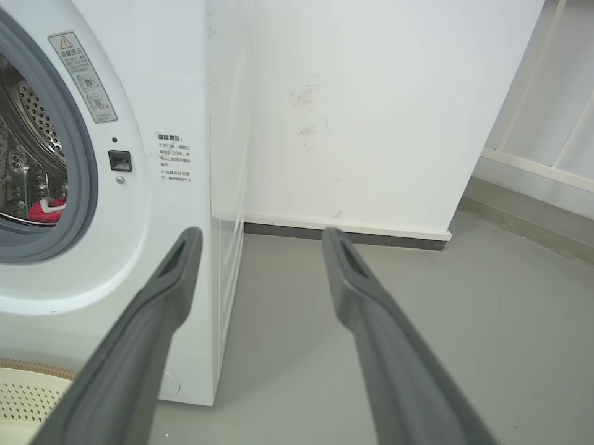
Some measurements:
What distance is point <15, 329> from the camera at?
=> 41.5 cm
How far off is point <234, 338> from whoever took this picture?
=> 69.4 cm
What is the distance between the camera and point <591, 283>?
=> 105.9 cm
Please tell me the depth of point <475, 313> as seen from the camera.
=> 87.8 cm
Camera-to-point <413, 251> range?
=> 109.6 cm
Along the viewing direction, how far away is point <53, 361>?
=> 46.0 cm
